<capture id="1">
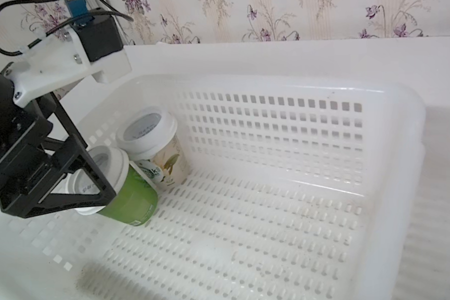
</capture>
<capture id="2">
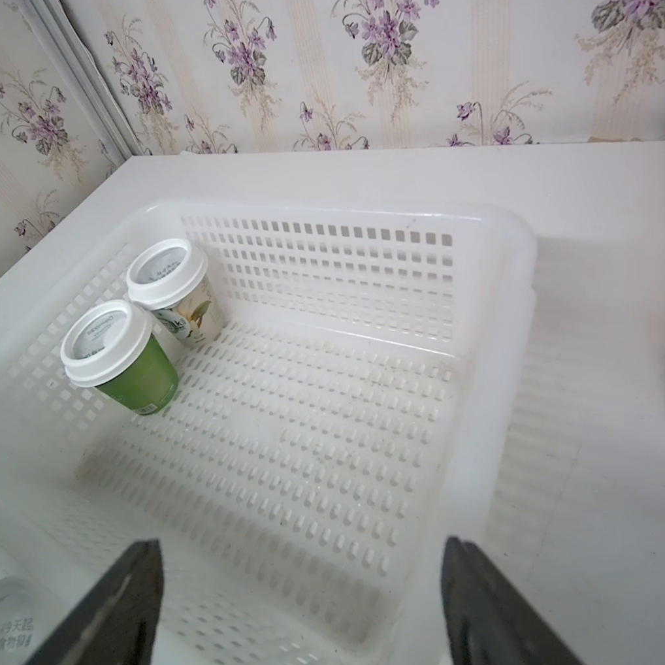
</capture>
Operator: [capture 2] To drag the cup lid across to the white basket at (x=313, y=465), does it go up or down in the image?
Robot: down
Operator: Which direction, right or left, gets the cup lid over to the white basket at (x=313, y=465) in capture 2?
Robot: right
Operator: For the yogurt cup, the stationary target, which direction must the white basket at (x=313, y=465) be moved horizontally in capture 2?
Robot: left
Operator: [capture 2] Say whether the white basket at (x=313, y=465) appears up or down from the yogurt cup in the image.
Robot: down
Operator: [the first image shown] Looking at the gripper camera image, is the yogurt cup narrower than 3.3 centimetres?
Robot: no
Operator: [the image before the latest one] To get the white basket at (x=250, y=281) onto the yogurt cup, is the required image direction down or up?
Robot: up
